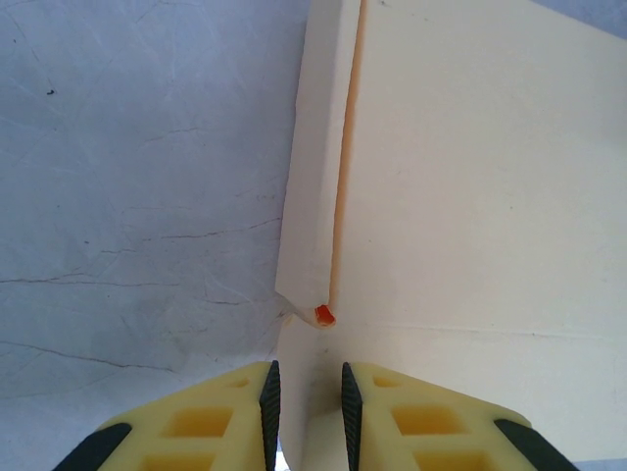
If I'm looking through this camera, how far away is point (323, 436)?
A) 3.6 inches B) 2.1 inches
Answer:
A
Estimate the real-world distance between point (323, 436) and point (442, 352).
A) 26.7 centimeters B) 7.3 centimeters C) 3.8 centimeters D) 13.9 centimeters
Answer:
C
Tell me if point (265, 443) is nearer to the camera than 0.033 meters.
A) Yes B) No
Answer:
B
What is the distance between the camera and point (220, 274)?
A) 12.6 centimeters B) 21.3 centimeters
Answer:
A
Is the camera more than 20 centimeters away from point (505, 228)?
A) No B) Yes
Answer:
A
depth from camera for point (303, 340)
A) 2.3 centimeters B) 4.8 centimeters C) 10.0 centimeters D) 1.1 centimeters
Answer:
C
